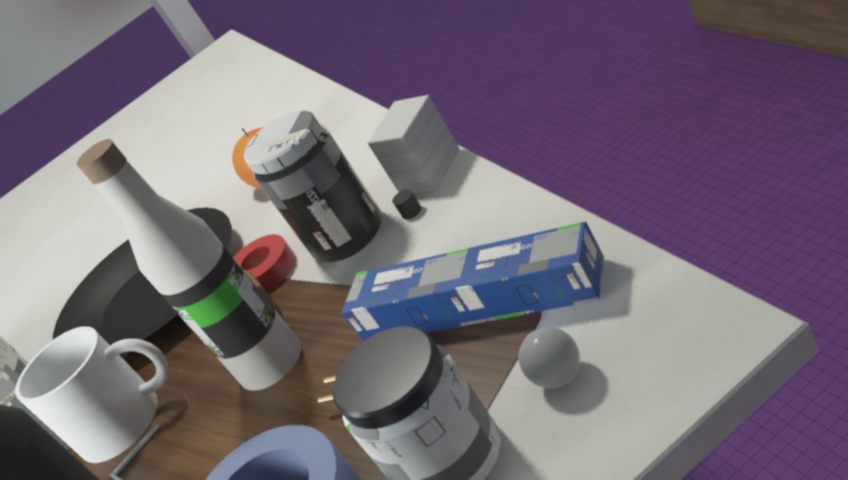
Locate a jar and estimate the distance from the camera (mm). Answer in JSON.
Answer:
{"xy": [313, 186], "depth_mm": 827}

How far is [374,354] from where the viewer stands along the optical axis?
596 mm

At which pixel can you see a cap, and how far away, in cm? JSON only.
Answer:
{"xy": [406, 204], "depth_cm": 86.7}

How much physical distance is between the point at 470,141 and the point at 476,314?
1.77 metres

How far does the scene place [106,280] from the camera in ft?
3.44

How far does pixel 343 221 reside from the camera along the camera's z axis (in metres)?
0.85

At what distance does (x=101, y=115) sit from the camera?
4055 millimetres

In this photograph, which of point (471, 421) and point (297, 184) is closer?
point (471, 421)

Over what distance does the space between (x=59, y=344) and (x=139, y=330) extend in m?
0.12

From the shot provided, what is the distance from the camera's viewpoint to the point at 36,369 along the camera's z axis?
0.83 metres

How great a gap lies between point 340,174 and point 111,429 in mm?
286

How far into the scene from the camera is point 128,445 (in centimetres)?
81.9

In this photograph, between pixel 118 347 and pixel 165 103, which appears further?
pixel 165 103

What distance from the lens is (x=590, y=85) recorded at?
7.815ft

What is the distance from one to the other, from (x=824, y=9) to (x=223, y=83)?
124.7 centimetres

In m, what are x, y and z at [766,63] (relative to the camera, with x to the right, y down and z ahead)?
(0.741, -0.382, 2.104)

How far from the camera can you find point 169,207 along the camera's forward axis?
0.72 meters

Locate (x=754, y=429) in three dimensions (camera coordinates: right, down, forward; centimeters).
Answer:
(49.0, 28.1, 144.1)

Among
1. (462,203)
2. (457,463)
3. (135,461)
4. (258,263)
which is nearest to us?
(457,463)
